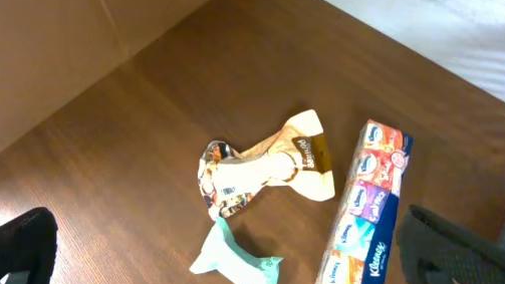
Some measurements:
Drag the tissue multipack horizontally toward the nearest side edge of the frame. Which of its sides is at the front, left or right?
right
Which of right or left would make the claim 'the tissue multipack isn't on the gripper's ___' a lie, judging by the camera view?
right
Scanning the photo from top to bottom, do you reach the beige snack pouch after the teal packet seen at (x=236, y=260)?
no
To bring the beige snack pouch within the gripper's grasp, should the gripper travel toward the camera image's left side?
no
